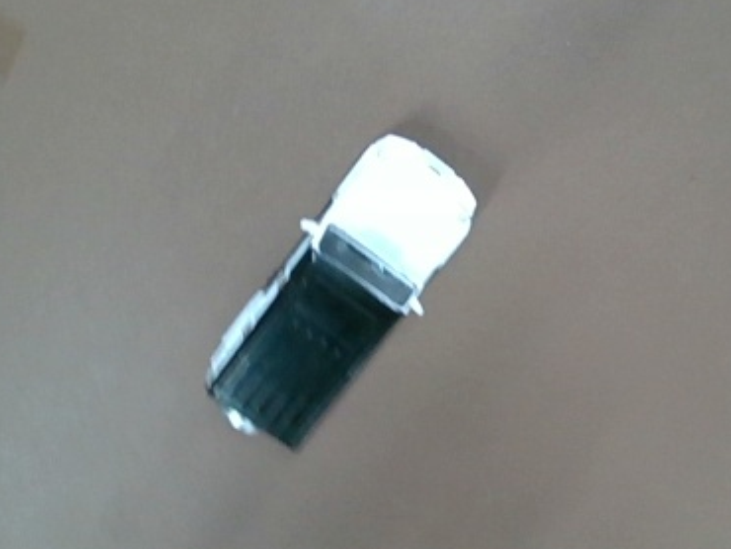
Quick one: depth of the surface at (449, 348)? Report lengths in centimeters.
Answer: 33.9 centimeters
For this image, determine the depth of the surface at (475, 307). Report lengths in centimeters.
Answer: 33.4 centimeters
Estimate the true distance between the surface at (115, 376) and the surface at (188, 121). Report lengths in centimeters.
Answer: 11.7 centimeters
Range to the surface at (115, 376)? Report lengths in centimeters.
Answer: 34.7 centimeters
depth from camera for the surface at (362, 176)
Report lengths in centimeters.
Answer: 30.5 centimeters
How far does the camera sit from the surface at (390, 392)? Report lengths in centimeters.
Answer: 34.5 centimeters
